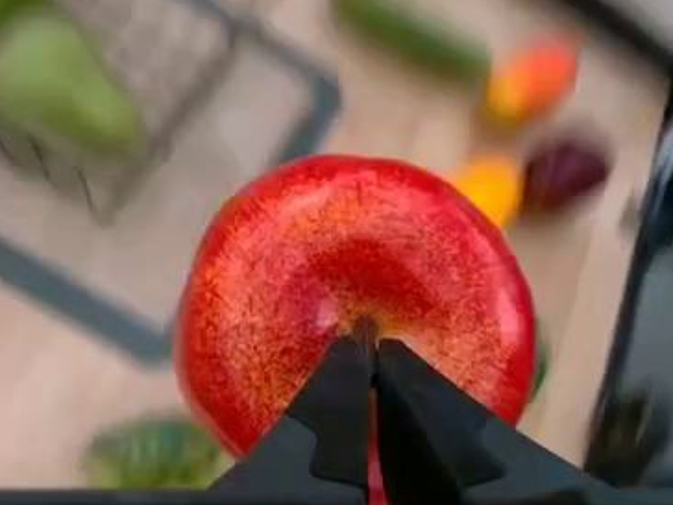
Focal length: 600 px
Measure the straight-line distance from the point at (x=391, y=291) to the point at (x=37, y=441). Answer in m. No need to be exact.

0.29 m

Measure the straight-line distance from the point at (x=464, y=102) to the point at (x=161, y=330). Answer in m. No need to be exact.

0.35 m

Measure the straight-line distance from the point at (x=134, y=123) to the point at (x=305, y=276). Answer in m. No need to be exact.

0.29 m

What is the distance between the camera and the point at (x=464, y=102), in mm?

561 mm

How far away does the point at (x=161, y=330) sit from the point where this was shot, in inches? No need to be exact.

15 in

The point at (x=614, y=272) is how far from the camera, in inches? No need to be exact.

22 in

